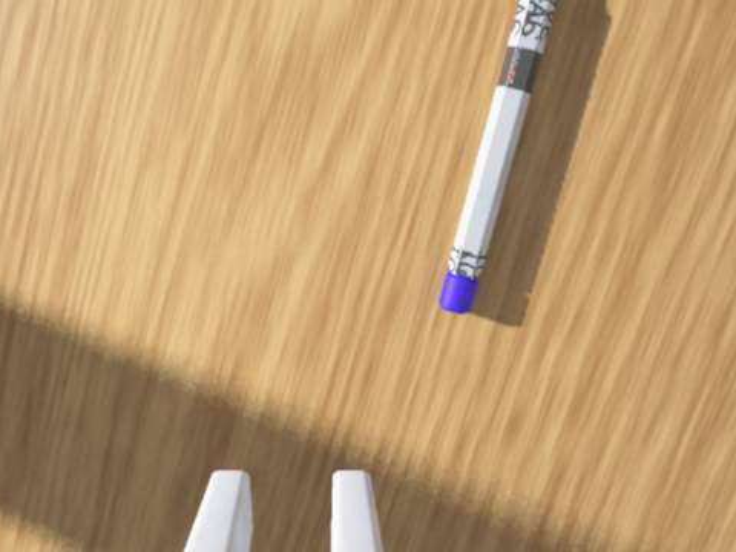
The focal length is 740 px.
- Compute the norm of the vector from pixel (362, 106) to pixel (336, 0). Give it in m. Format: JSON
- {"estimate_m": 0.029}
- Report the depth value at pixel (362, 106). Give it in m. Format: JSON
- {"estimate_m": 0.208}
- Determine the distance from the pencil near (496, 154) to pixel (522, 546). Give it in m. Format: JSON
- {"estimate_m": 0.116}
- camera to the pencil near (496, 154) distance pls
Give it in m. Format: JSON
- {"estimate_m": 0.196}
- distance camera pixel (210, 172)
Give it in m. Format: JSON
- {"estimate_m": 0.218}
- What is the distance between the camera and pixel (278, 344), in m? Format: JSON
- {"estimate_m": 0.223}
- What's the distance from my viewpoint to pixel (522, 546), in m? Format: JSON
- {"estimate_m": 0.221}
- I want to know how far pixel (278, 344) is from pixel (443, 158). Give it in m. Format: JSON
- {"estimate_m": 0.073}
